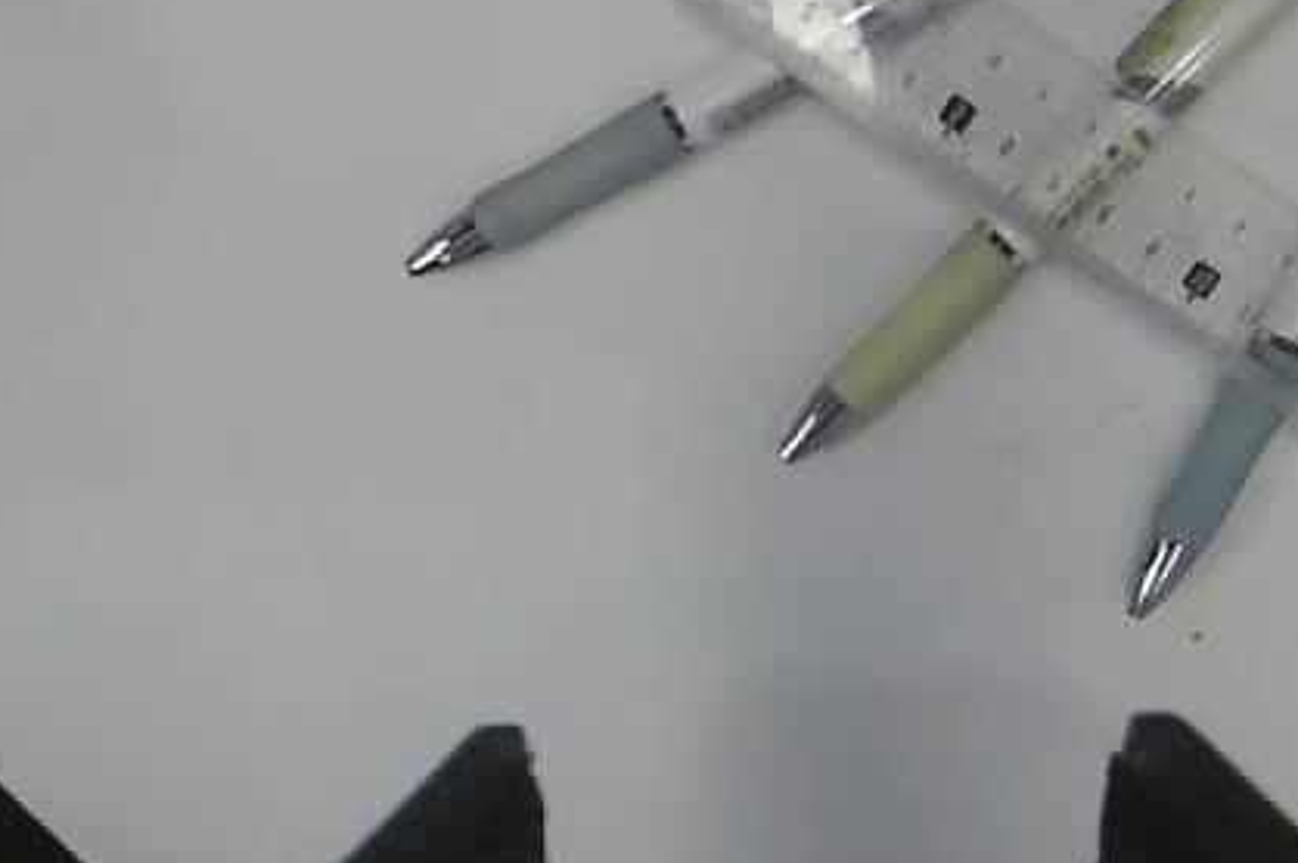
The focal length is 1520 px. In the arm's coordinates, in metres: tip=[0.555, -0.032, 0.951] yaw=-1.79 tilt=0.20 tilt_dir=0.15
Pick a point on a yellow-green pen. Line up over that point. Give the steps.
Yellow-green pen: pixel (923, 311)
Going straight down, the gripper lands at: (862, 383)
Error right in the picture ~ 0.011 m
Error up in the picture ~ 0.013 m
Picture right, in the arm's axes = (cos(yaw), sin(yaw)) = (cos(-1.79), sin(-1.79)) = (-0.217, -0.976)
Picture up, in the arm's axes = (-sin(yaw), cos(yaw)) = (0.976, -0.217)
Move = error right * picture right + error up * picture up = 0.011 * (-0.217, -0.976) + 0.013 * (0.976, -0.217) = (0.010, -0.014) m
Goal = tip + move = (0.555, -0.032) + (0.010, -0.014) = (0.565, -0.046) m
Distance to move = sqrt(0.010**2 + (-0.014)**2) = 0.017 m
Lined up already (within 0.02 m)? 0.017 < 0.02, so yes
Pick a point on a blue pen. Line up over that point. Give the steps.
Blue pen: pixel (1234, 426)
Going straight down, the gripper lands at: (862, 383)
Error right in the picture ~ 0.066 m
Error up in the picture ~ -0.007 m
Picture right, in the arm's axes = (cos(yaw), sin(yaw)) = (cos(-1.79), sin(-1.79)) = (-0.217, -0.976)
Picture up, in the arm's axes = (-sin(yaw), cos(yaw)) = (0.976, -0.217)
Move = error right * picture right + error up * picture up = 0.066 * (-0.217, -0.976) + (-0.007) * (0.976, -0.217) = (-0.021, -0.063) m
Goal = tip + move = (0.555, -0.032) + (-0.021, -0.063) = (0.534, -0.095) m
Distance to move = sqrt((-0.021)**2 + (-0.063)**2) = 0.066 m
Lined up already (within 0.02 m)? 0.066 >= 0.02, so no
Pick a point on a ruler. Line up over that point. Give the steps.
Ruler: pixel (1187, 249)
Going straight down, the gripper lands at: (862, 383)
Error right in the picture ~ 0.056 m
Error up in the picture ~ 0.024 m
Picture right, in the arm's axes = (cos(yaw), sin(yaw)) = (cos(-1.79), sin(-1.79)) = (-0.217, -0.976)
Picture up, in the arm's axes = (-sin(yaw), cos(yaw)) = (0.976, -0.217)
Move = error right * picture right + error up * picture up = 0.056 * (-0.217, -0.976) + 0.024 * (0.976, -0.217) = (0.011, -0.060) m
Goal = tip + move = (0.555, -0.032) + (0.011, -0.060) = (0.566, -0.092) m
Distance to move = sqrt(0.011**2 + (-0.060)**2) = 0.061 m
Lined up already (within 0.02 m)? 0.061 >= 0.02, so no
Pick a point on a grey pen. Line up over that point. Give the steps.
Grey pen: pixel (644, 147)
Going straight down, the gripper lands at: (862, 383)
Error right in the picture ~ -0.038 m
Error up in the picture ~ 0.041 m
Picture right, in the arm's axes = (cos(yaw), sin(yaw)) = (cos(-1.79), sin(-1.79)) = (-0.217, -0.976)
Picture up, in the arm's axes = (-sin(yaw), cos(yaw)) = (0.976, -0.217)
Move = error right * picture right + error up * picture up = -0.038 * (-0.217, -0.976) + 0.041 * (0.976, -0.217) = (0.048, 0.028) m
Goal = tip + move = (0.555, -0.032) + (0.048, 0.028) = (0.603, -0.004) m
Distance to move = sqrt(0.048**2 + 0.028**2) = 0.056 m
Lined up already (within 0.02 m)? 0.056 >= 0.02, so no
